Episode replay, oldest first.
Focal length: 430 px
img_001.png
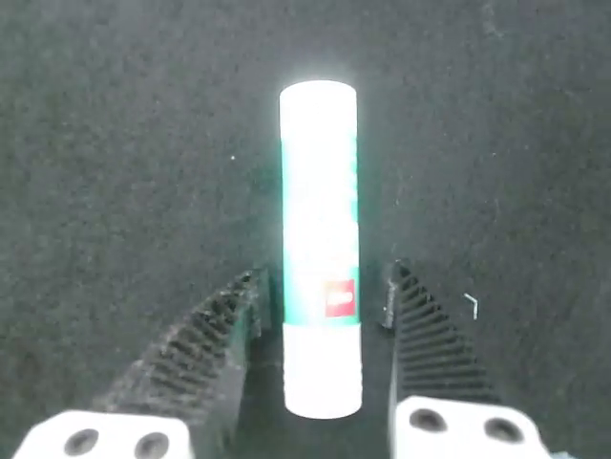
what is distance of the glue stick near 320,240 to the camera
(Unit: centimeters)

It's 11.3 cm away.

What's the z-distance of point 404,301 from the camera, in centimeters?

It's roughly 10.8 cm from the lens.

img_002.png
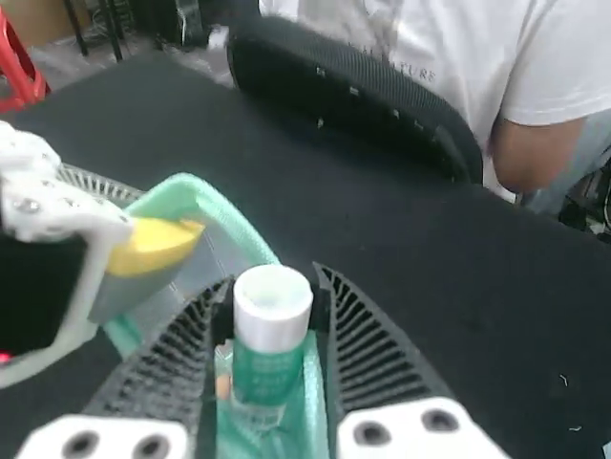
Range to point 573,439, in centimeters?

Somewhere near 29.4 cm.

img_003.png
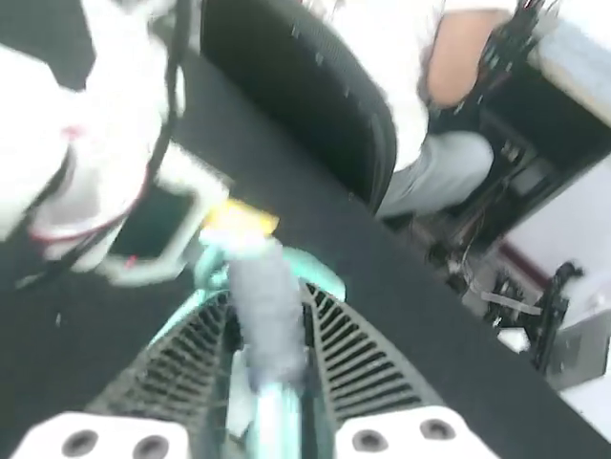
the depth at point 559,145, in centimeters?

Around 112.0 cm.

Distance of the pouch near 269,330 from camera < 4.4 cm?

nope

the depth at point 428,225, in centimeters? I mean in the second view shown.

I'd say 43.1 cm.

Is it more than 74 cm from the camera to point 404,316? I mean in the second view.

nope

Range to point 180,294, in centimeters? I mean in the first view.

Roughly 12.4 cm.

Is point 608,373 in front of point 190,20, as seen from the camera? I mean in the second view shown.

yep

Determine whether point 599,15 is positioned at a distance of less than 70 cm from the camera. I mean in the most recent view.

nope

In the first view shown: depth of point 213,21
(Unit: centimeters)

Close to 12.8 cm.

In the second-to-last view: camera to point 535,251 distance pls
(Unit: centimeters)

Its depth is about 40.8 cm.

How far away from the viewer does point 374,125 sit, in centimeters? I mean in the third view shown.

Close to 52.3 cm.

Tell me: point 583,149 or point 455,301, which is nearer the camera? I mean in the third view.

Point 455,301 is closest.

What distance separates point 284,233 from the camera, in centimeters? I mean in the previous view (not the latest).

About 42.0 cm from the camera.

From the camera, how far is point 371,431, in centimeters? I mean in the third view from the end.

I'd estimate 12.9 cm.

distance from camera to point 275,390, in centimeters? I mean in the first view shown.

Depth: 12.8 cm.

